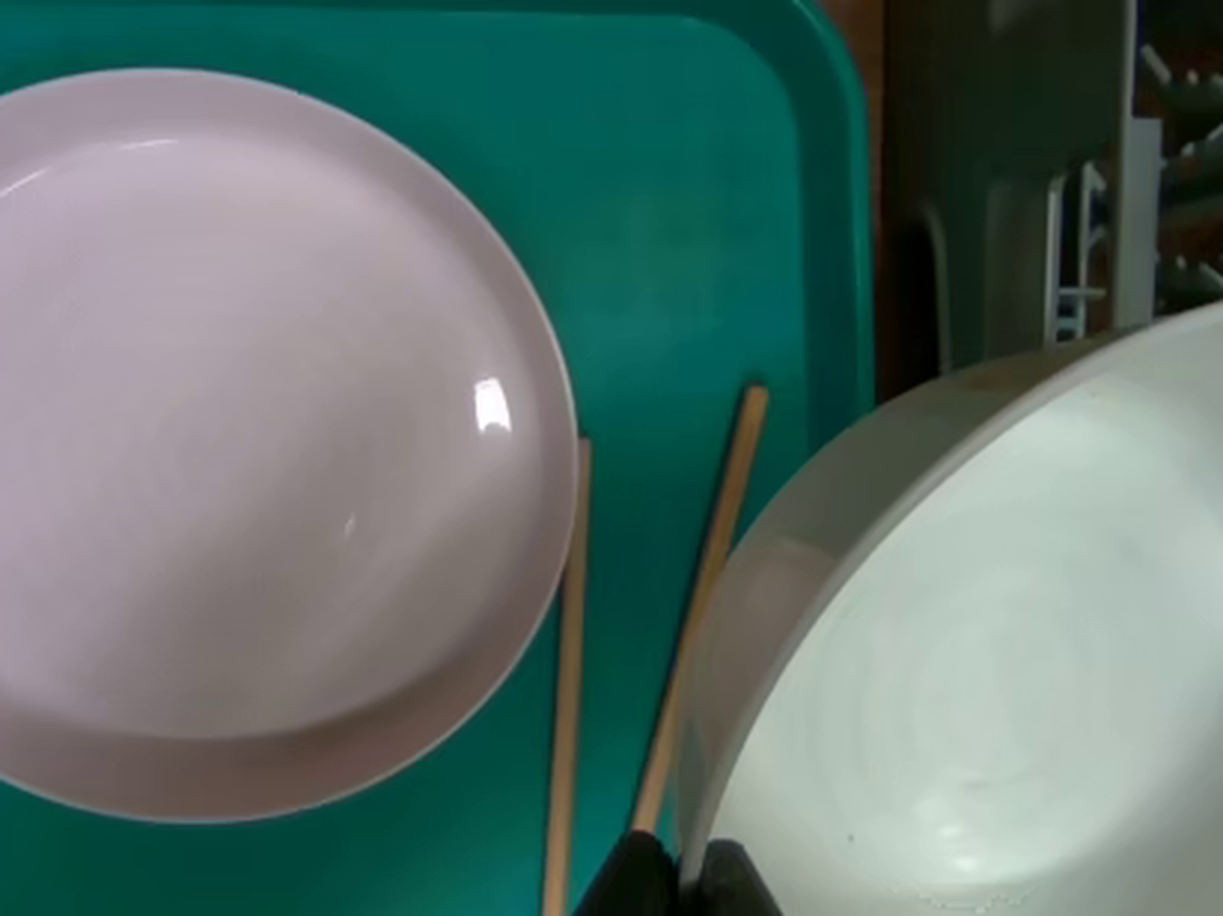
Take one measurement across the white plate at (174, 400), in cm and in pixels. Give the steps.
Actual size ≈ 18.4 cm
Opposite edges: (169, 72), (169, 816)
Size in the image = 816 - 72 = 744 px
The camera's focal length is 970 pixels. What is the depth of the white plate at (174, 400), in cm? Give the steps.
Distance from the camera = focal length × actual size / size in the image = 970 × 18.4 / 744 = 24.0 cm
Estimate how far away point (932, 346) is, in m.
0.272
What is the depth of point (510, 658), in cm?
26.2
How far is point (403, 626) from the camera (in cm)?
26.9
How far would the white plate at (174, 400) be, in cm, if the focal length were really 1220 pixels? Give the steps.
Distance from the camera = focal length × actual size / size in the image = 1220 × 18.4 / 744 = 30.2 cm
